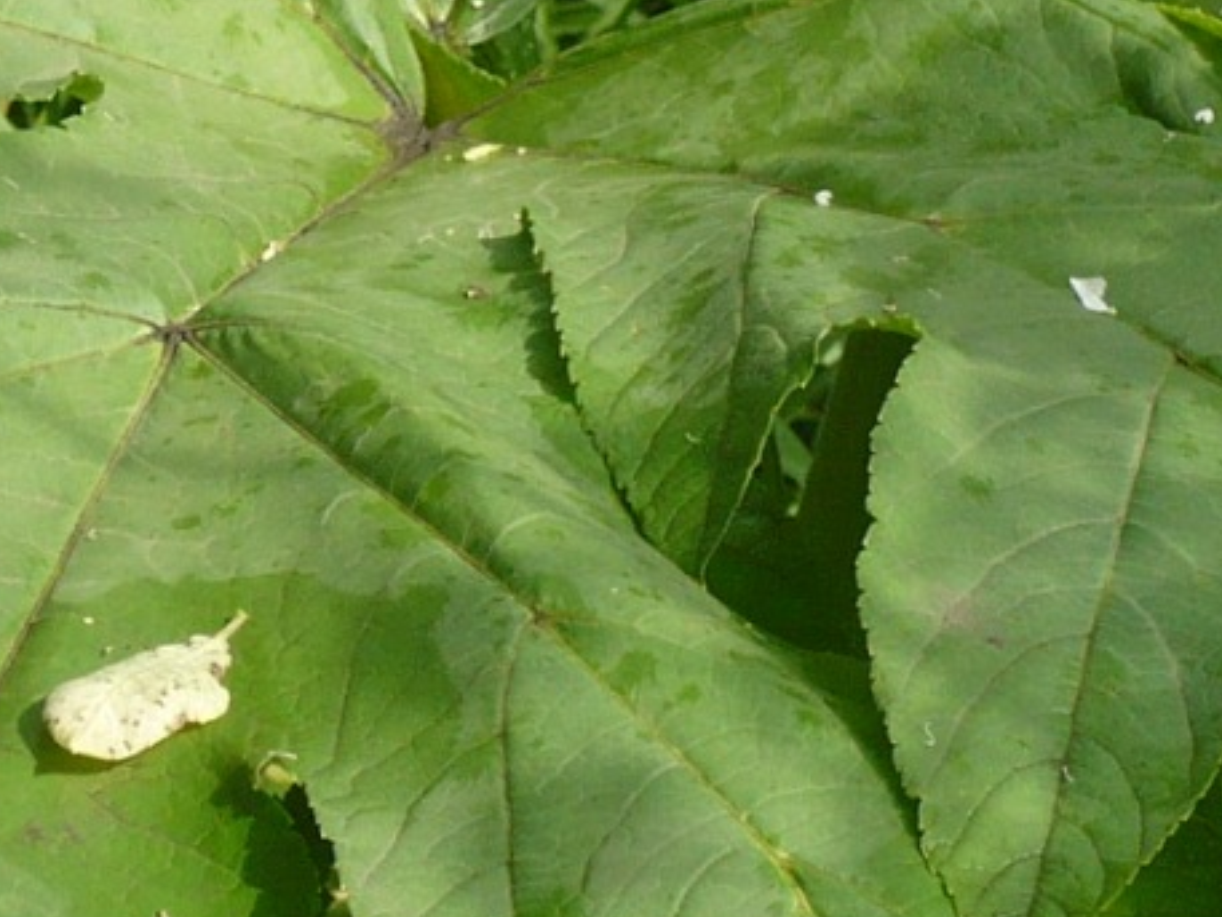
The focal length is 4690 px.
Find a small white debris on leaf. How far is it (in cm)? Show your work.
Position in the image: (143, 696)
Edge pixels: (46, 733), (233, 656)
Apparent span = sqrt((233 - 46)**2 + (733 - 656)**2) = 202 px
True span ~ 5.0 cm
Distance = focal length * true span / apparent span = 4690 * 5.0 / 202 = 116.1 cm
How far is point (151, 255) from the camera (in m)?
1.284
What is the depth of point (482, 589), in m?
1.169
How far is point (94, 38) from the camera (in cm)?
138.6
